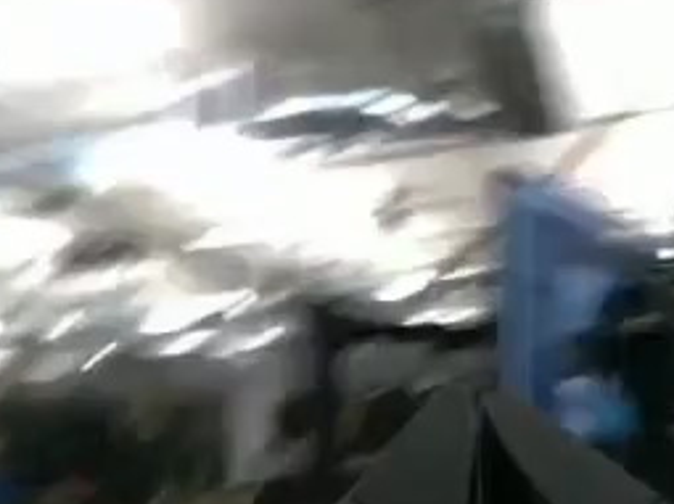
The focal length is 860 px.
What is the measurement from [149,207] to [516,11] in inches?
72.10

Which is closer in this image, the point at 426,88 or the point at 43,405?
the point at 426,88

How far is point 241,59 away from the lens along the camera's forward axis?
315.5 centimetres

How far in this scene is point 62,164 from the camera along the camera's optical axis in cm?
361.8

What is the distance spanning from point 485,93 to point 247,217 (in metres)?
1.239

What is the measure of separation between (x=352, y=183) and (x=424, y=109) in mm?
512

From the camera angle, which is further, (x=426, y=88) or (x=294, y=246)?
(x=294, y=246)

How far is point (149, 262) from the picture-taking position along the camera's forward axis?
4355 mm

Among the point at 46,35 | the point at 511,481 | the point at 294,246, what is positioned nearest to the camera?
the point at 511,481

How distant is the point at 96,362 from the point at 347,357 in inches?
121.79

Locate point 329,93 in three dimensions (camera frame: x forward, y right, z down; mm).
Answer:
(3320, -23, -607)

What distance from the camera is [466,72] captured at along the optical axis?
3.203 meters

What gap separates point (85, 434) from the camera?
4.113m

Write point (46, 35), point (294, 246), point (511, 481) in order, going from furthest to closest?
point (294, 246), point (46, 35), point (511, 481)

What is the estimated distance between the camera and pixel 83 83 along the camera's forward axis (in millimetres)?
3226

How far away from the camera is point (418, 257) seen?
159.87 inches

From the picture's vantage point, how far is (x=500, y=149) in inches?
138.62

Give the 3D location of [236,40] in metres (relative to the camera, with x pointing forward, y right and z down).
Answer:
(3.077, -0.347, -0.744)

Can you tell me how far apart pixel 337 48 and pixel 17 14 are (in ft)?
3.516

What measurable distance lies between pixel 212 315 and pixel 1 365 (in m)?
1.012

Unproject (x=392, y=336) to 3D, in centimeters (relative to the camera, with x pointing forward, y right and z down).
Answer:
(138.5, 9.3, 13.8)

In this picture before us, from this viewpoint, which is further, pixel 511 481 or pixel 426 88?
pixel 426 88

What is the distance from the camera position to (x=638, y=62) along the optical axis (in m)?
3.078
